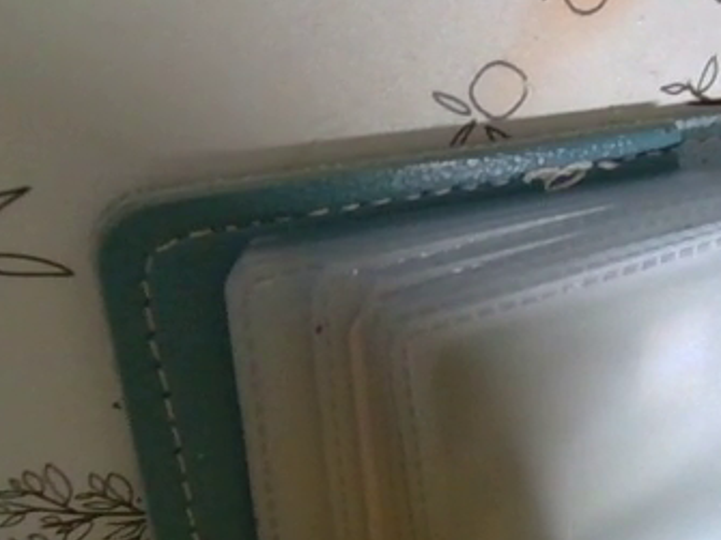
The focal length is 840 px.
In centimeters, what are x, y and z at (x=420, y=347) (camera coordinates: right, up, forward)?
(0.5, -0.7, 7.5)

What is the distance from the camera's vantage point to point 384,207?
77mm

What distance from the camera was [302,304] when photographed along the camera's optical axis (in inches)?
2.87

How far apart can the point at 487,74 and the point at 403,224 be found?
0.054 ft

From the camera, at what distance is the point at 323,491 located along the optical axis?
0.08 meters

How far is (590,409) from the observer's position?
8.3 centimetres

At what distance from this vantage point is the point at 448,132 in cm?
7.9

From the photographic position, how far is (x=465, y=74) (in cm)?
7.8

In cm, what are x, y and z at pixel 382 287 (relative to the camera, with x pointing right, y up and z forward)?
(0.2, -0.2, 7.4)

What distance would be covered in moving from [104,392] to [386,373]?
25 mm

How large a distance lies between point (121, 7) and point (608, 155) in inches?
1.83

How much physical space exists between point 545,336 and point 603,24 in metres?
0.03

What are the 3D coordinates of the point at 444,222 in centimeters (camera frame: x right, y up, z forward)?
(0.8, 0.4, 7.8)

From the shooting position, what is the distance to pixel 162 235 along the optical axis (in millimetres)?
72

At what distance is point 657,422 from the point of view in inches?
3.46

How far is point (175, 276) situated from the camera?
74 mm

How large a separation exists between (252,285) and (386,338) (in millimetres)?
12
